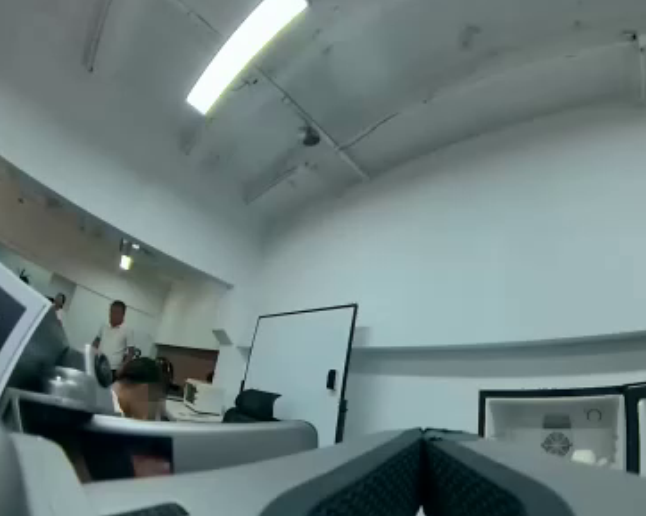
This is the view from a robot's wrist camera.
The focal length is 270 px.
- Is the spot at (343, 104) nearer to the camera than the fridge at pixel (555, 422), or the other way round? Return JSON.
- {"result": "fridge at pixel (555, 422)"}
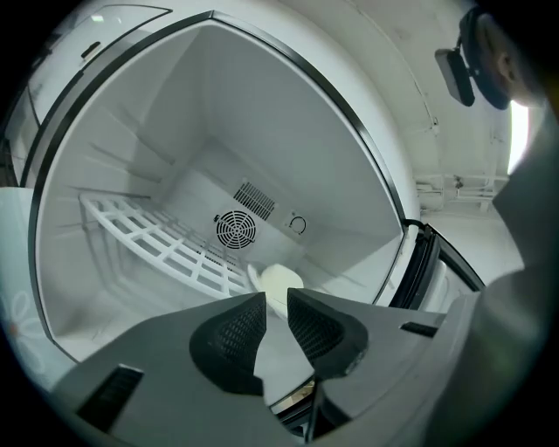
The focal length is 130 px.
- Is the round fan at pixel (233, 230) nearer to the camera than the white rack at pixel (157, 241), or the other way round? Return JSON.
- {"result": "white rack"}
